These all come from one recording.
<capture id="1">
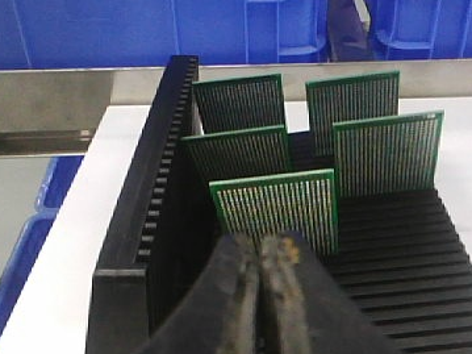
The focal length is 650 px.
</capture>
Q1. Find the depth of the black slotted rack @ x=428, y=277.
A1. 0.333 m

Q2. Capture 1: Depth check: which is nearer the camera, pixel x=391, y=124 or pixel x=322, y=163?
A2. Pixel x=391, y=124

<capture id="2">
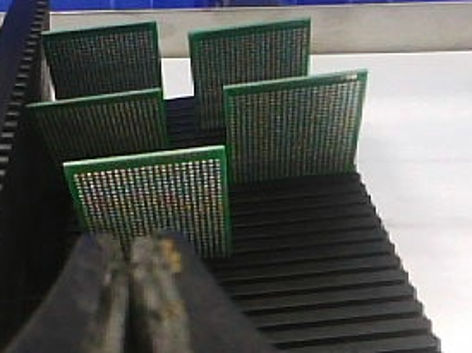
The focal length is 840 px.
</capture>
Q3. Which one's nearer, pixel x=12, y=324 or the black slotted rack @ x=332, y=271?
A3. Pixel x=12, y=324

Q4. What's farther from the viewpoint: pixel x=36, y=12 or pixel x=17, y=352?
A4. Pixel x=36, y=12

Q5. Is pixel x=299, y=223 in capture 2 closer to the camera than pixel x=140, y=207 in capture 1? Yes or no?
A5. No

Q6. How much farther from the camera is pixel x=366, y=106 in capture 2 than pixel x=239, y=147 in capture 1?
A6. 0.175 m

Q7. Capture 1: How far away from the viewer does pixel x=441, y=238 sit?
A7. 0.359 m

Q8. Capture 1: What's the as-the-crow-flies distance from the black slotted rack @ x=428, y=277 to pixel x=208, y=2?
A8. 0.317 m

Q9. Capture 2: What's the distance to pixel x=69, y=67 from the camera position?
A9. 0.415 m

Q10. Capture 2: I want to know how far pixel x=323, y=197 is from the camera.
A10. 0.398 m

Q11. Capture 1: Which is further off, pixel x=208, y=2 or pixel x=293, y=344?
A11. Pixel x=208, y=2

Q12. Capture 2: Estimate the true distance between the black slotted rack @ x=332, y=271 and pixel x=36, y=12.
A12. 0.195 m

